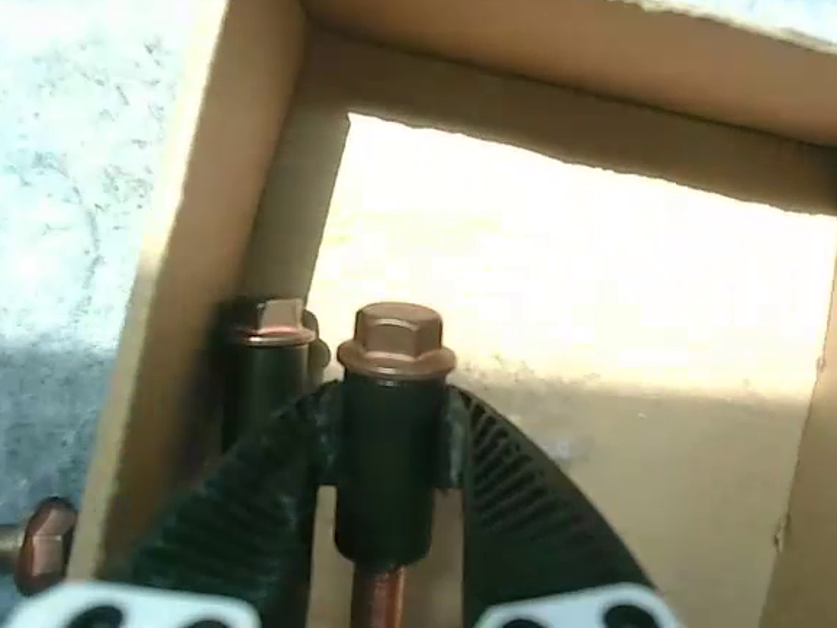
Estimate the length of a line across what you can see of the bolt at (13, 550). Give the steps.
Physical size ≈ 1.6 cm
Edges: (6, 525), (25, 594)
Size in the image = √((25 - 6)² + (594 - 525)²) = 72 px
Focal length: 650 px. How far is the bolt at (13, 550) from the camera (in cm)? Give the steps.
Distance = focal length · physical size / size in the image = 650 · 1.6 / 72 = 14.4 cm
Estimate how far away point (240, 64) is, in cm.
11.7
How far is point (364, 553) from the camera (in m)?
0.12
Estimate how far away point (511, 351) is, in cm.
15.8
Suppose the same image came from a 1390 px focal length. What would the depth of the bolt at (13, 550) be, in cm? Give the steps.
Distance = focal length · physical size / size in the image = 1390 · 1.6 / 72 = 30.9 cm
